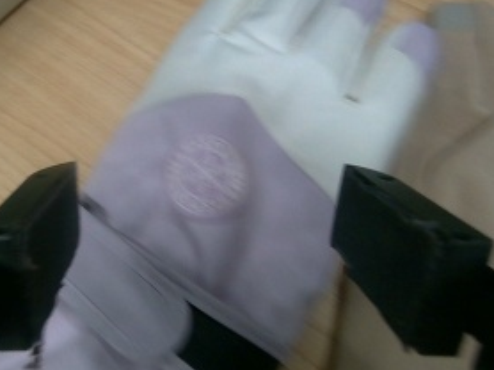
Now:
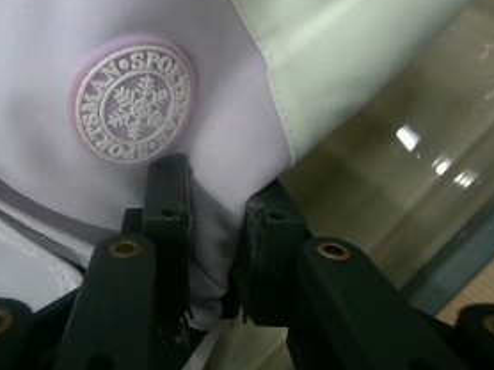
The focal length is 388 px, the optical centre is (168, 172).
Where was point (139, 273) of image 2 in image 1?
on the gripper
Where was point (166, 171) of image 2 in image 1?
moved
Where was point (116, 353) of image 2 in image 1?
on the gripper
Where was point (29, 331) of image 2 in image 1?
on the gripper
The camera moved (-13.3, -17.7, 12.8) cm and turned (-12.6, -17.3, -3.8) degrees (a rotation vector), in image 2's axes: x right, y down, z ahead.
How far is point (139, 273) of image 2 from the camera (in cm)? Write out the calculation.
In image 1: it moves with the camera, so can't triangulate
Depth ≈ 6.4 cm
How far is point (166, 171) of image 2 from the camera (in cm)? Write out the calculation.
In image 1: it moved, so can't triangulate
Depth ≈ 8.9 cm
